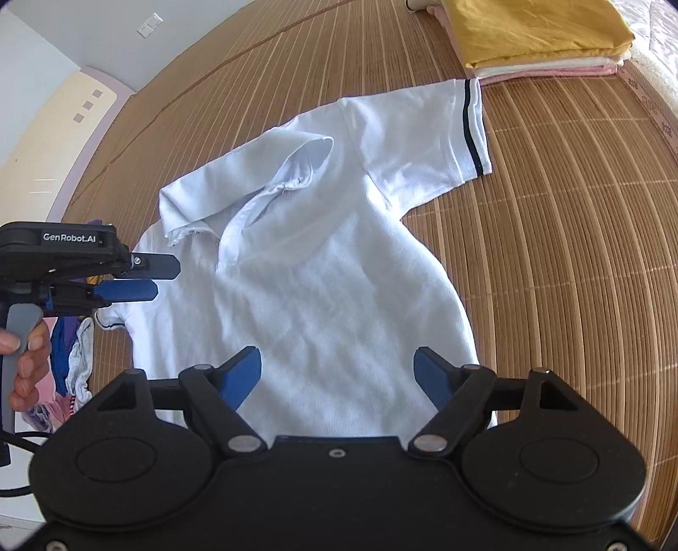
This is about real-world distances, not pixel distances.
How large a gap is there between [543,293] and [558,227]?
0.138 feet

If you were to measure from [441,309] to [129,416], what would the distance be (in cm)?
16.2

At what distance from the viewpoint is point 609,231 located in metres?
0.139

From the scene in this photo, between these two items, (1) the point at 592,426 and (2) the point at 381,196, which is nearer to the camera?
(1) the point at 592,426

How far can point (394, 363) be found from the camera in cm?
18.7

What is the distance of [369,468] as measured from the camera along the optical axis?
0.051m

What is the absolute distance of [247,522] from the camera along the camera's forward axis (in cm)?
3.7

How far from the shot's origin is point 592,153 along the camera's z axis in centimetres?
15.2

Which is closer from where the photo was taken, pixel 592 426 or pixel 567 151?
pixel 592 426

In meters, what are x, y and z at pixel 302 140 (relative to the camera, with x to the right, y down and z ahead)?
(-0.029, -0.115, 0.241)

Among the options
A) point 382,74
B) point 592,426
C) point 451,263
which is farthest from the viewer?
point 382,74

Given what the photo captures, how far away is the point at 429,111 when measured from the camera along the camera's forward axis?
219 millimetres

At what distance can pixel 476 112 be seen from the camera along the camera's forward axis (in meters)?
0.196

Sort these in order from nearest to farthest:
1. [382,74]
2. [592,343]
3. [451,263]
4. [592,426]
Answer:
[592,426]
[592,343]
[451,263]
[382,74]

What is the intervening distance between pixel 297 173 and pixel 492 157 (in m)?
0.154

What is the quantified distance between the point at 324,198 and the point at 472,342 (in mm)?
149

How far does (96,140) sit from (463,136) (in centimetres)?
179.0

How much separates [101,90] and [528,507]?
2050 millimetres

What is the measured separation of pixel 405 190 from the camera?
0.209m

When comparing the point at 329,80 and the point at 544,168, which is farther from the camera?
the point at 329,80

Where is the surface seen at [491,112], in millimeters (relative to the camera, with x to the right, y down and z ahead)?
(118, -130, 200)

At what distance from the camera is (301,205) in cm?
24.7

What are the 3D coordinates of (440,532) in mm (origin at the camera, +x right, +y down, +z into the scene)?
(15, 38, 35)
